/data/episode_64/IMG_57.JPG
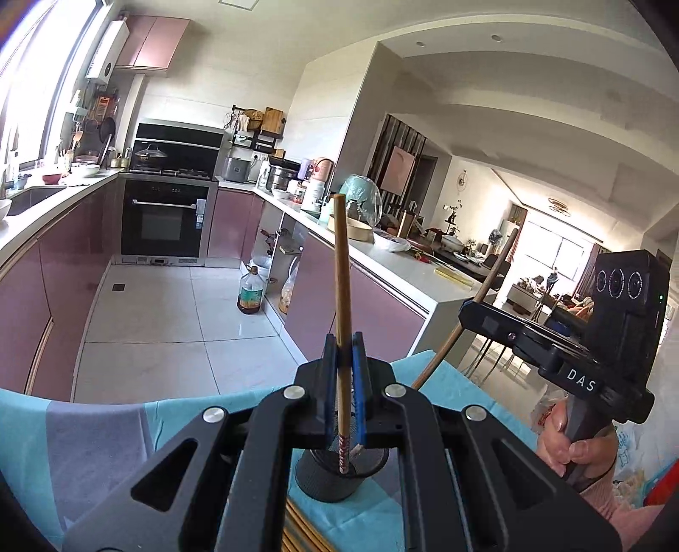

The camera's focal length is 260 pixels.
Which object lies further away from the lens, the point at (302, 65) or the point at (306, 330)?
the point at (302, 65)
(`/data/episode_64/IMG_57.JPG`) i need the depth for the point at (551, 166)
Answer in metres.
approx. 2.47 m
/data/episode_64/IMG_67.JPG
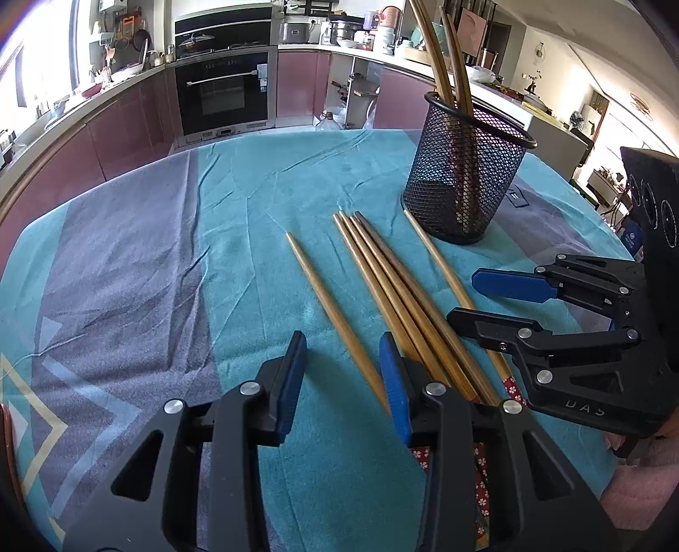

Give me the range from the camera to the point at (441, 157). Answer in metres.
approx. 0.16 m
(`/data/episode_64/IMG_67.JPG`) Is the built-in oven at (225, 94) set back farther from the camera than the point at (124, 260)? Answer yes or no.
yes
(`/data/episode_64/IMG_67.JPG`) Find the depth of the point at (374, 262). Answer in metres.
approx. 0.16 m
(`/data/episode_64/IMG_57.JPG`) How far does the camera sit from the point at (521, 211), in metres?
approx. 5.13 m
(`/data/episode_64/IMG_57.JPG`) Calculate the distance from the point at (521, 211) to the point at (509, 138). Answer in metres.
approx. 3.47 m
